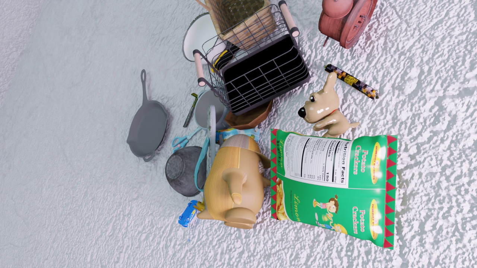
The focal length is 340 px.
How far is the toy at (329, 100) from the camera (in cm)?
69.5
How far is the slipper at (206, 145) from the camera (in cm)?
86.3
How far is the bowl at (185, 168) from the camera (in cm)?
94.2
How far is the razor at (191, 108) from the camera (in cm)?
101.8
